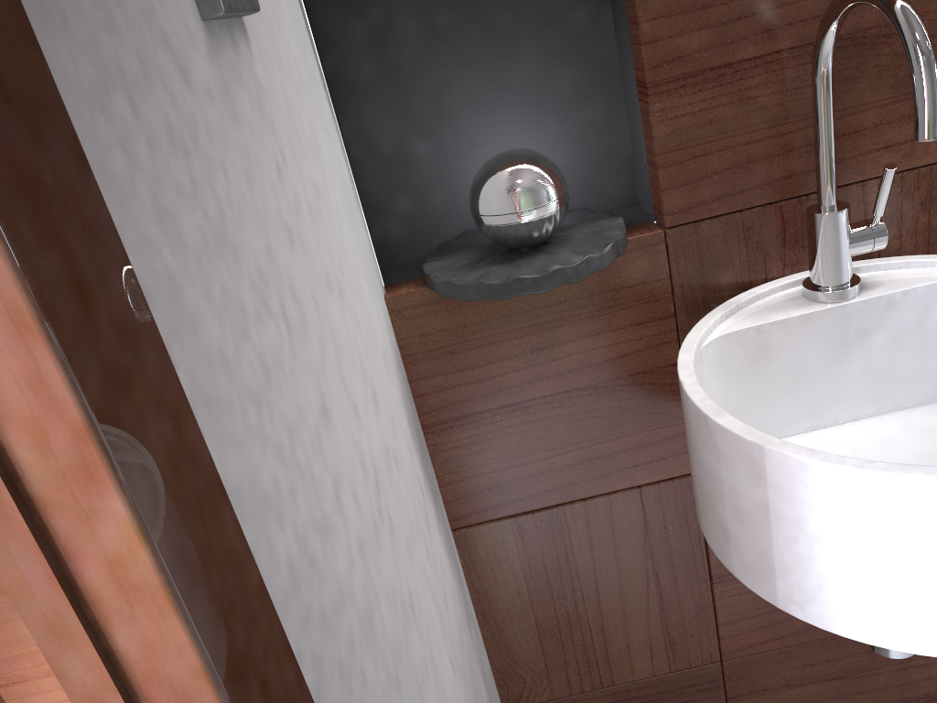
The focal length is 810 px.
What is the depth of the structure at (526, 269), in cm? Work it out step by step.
Edge pixels: (424, 276), (627, 238)
Real size ~ 22.3 cm
Apparent size = sqrt((627 - 424)**2 + (276 - 238)**2) = 207 px
Distance from the camera = focal length * real size / apparent size = 810 * 22.3 / 207 = 87.3 cm
